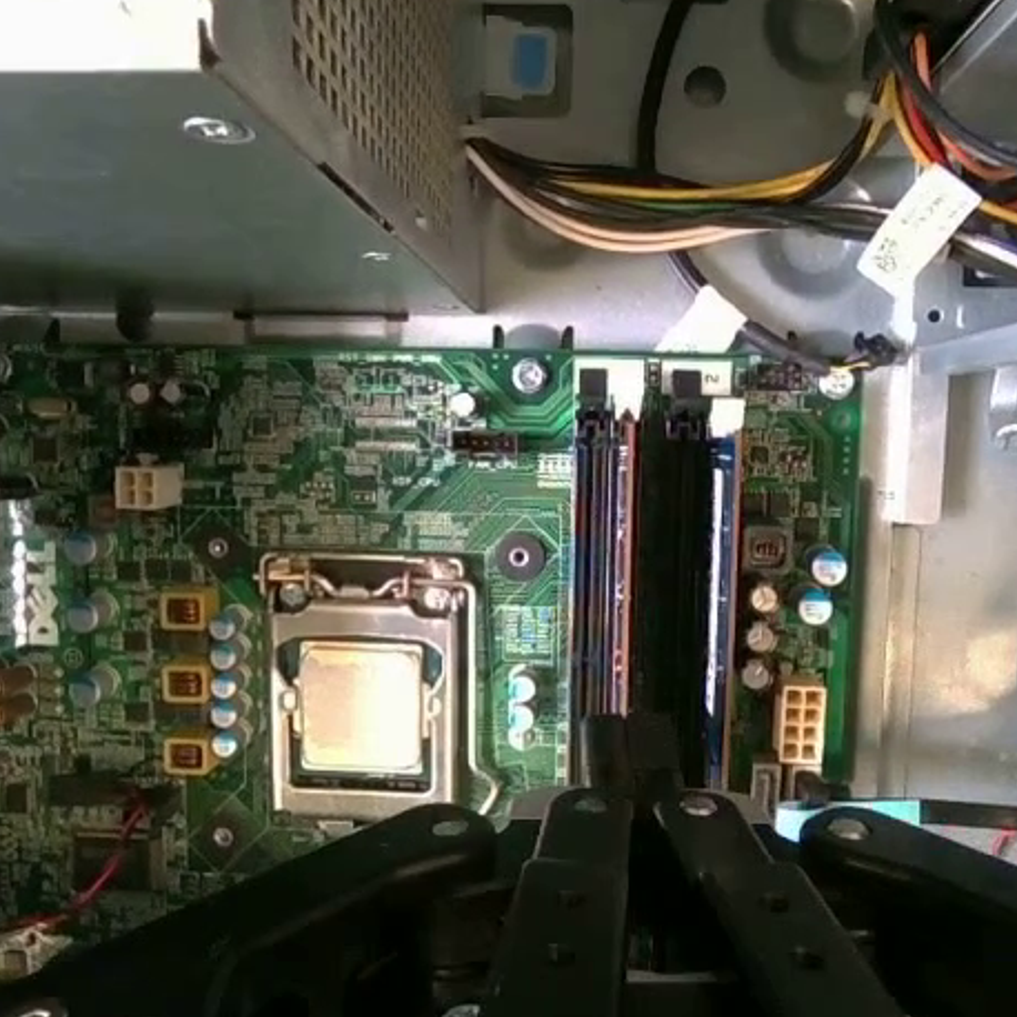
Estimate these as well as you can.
Question: Could you tell me the width of the white sticker at [940, 200]? A rough figure will do.
Answer: Looks like 12 mm.

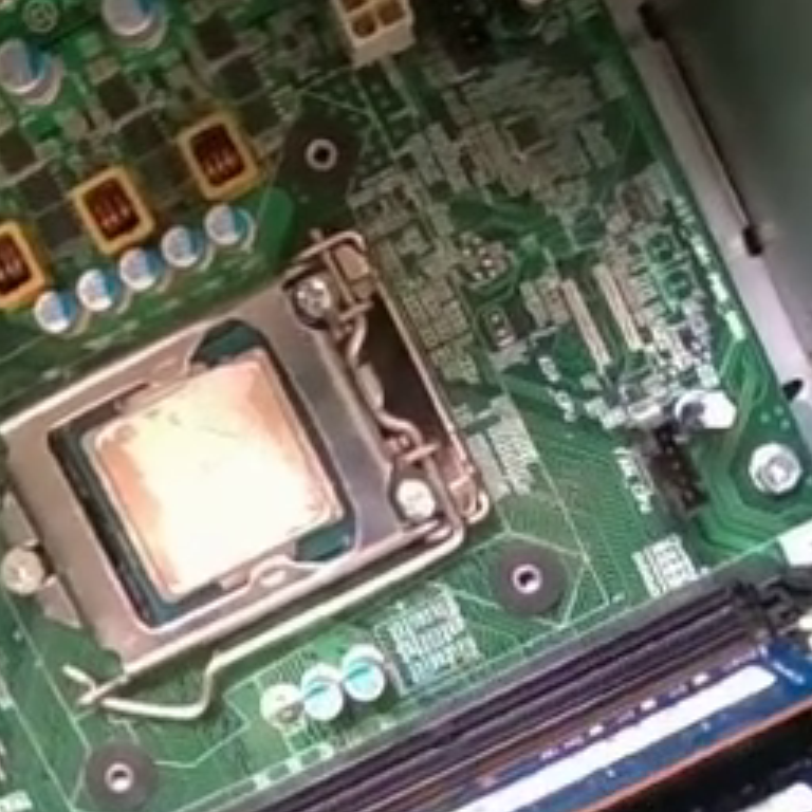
Question: Could you tell me the width of the processor socket at [255, 467]? A rough figure will do.
Answer: Looks like 51 mm.

